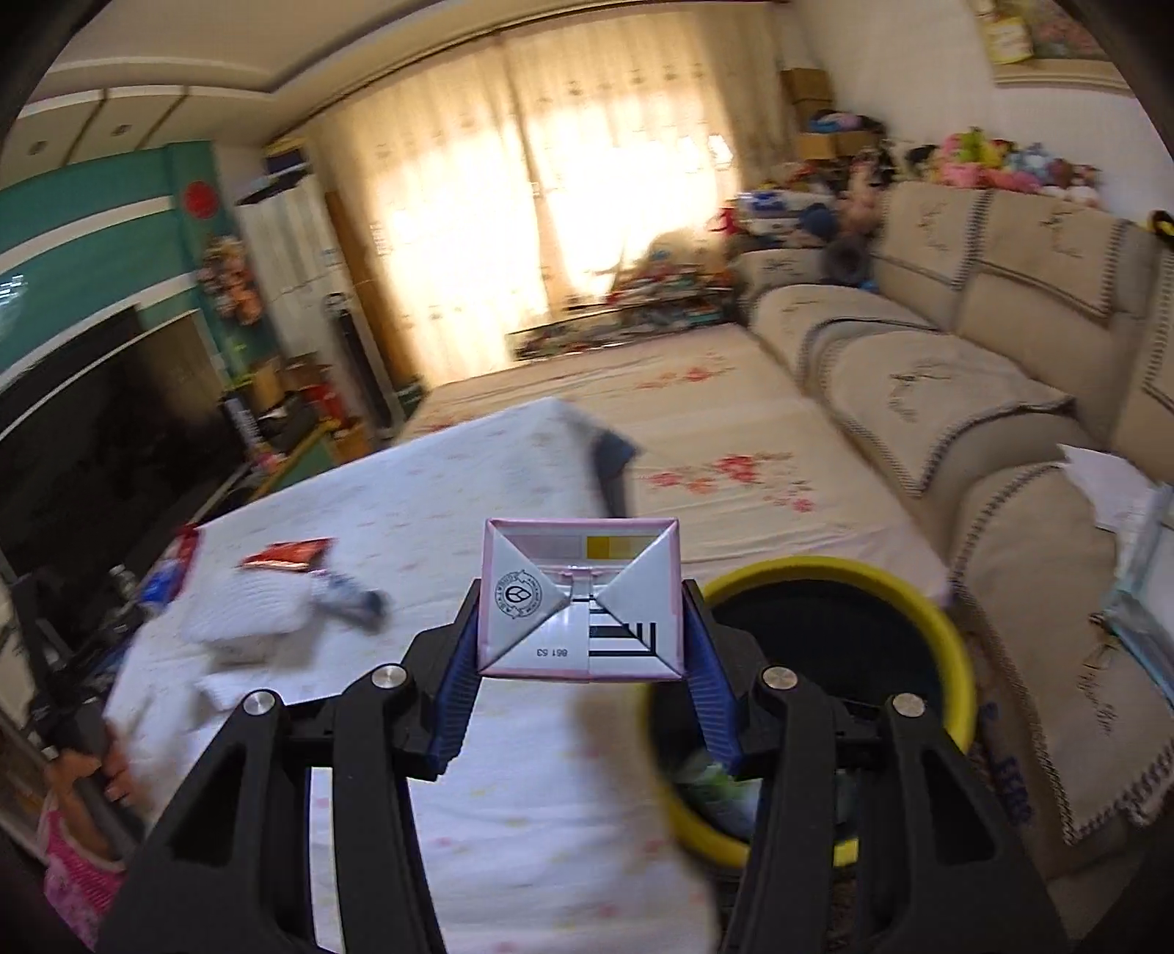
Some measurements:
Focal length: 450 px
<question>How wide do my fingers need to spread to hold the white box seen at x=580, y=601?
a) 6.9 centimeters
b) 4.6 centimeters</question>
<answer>b</answer>
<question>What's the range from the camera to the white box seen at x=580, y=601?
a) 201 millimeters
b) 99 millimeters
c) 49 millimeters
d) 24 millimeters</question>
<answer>b</answer>
